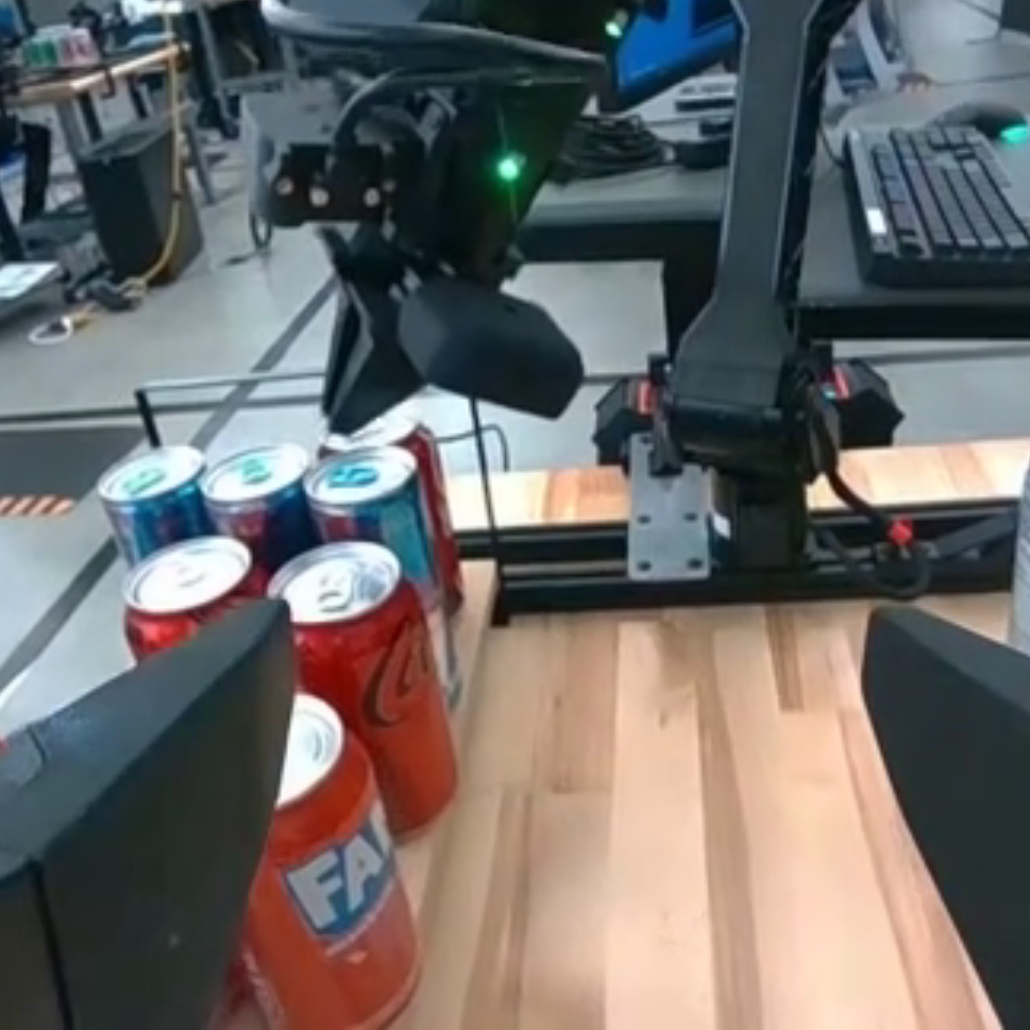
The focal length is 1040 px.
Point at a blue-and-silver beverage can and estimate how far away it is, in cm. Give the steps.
Pixel: (148, 489)
Opposite edges: (110, 519), (199, 483)
Apparent size = sqrt((199 - 110)**2 + (519 - 483)**2) = 96 px
Physical size ~ 4.5 cm
Distance = focal length * physical size / apparent size = 1040 * 4.5 / 96 = 48.8 cm
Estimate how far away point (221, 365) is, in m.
3.498
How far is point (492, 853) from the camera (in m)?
0.496
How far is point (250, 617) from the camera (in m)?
0.101
